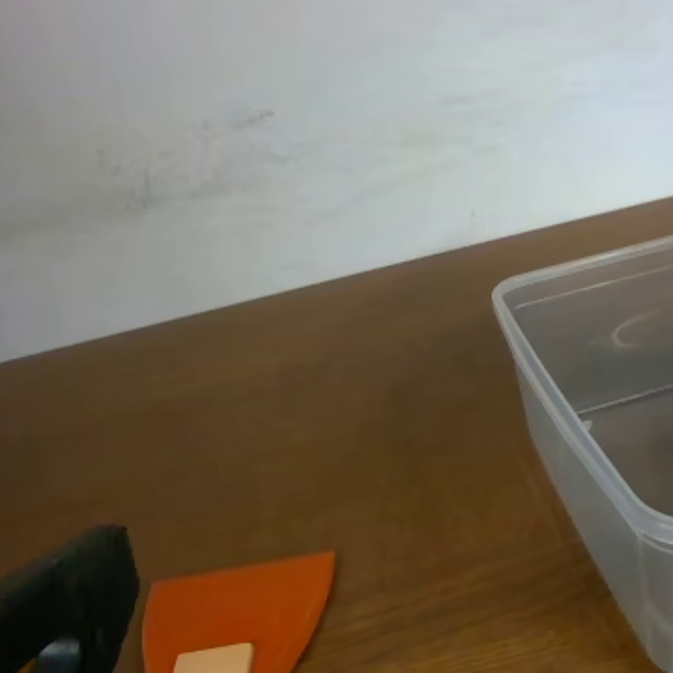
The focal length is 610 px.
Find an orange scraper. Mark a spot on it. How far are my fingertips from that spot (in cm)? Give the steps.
Where the fingertips would meet: at (420, 553), depth ≈ 9.5 cm
Orange scraper: at (257, 604), depth ≈ 29.1 cm
Ahead = object depth - fingertip depth = 29.1 - 9.5 = 19.6 cm
Right of the fingertips ≈ -8.1 cm
Down from the fingertips ≈ 9.5 cm
Straight-line distance = √(ahead² + right² + down²) = √(19.6² + (-8.1)² + 9.5²) = 23.2 cm
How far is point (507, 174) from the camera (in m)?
0.609
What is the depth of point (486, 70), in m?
0.562
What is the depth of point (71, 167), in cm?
53.3
